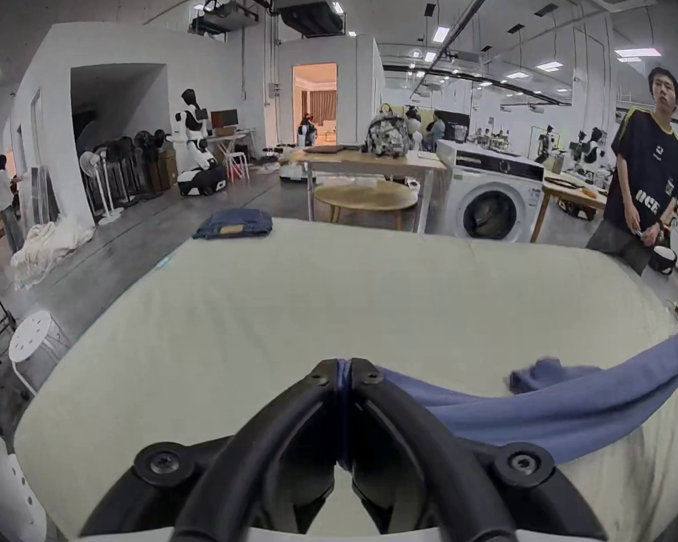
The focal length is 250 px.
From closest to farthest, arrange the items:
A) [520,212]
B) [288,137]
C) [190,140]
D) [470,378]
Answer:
[470,378], [520,212], [190,140], [288,137]

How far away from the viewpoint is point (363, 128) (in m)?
5.244

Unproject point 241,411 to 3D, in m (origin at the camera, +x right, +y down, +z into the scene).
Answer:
(-0.152, 0.224, 0.337)

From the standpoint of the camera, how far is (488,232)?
4.475ft

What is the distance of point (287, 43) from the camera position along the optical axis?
167.09 inches

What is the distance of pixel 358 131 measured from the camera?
530.4 centimetres

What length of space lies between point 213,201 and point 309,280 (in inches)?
117.38

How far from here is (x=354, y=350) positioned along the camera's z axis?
0.457 meters

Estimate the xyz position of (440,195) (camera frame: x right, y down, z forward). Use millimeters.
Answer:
(605, -443, 1361)

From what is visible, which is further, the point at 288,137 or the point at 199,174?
the point at 288,137

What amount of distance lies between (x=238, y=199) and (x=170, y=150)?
6.938ft

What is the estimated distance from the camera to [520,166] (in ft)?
3.443

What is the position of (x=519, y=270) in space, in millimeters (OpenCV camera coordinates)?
(585, 8, 677)

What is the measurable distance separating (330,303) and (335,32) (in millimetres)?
6426

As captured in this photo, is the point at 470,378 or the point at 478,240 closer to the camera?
the point at 470,378

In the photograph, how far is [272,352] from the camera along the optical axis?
0.440 m

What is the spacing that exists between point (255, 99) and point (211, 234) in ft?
18.062

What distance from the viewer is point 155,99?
2.956 metres

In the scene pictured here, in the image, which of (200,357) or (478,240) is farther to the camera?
(478,240)

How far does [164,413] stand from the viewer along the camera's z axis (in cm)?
30.4

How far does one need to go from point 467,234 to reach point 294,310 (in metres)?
1.225

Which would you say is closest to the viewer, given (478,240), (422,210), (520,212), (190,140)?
(478,240)

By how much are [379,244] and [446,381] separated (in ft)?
1.662
